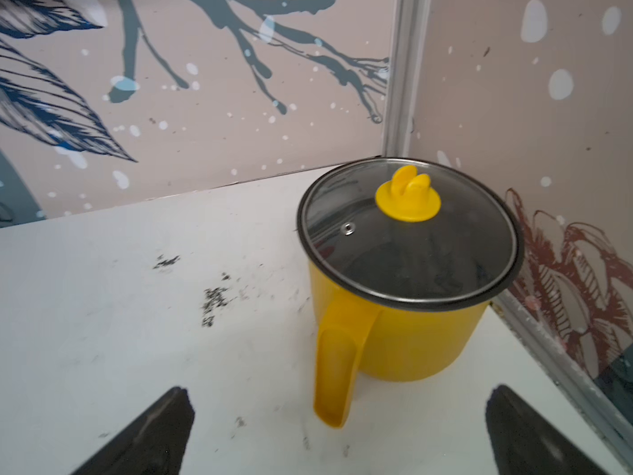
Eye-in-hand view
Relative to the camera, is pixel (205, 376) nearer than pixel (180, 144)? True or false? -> True.
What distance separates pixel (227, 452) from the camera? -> Approx. 24.1cm.
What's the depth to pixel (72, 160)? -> Approx. 45.4cm.
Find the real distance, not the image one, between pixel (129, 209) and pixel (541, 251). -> Approx. 54.7cm.
